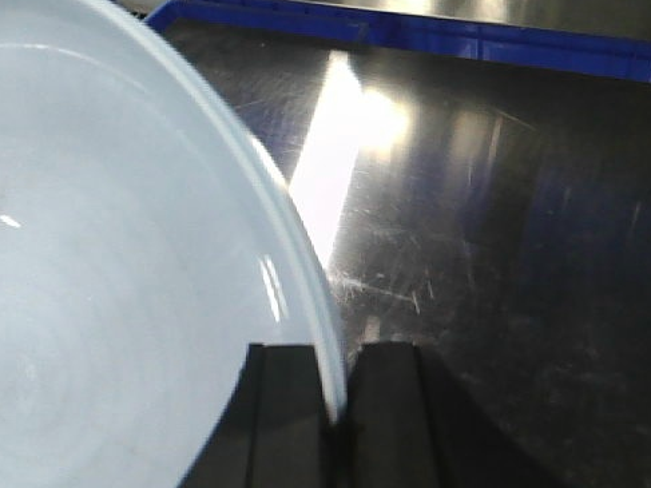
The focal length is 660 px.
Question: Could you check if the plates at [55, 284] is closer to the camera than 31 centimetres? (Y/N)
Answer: Y

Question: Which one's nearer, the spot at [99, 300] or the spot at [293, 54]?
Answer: the spot at [99, 300]

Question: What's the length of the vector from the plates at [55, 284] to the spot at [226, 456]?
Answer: 11.2 centimetres

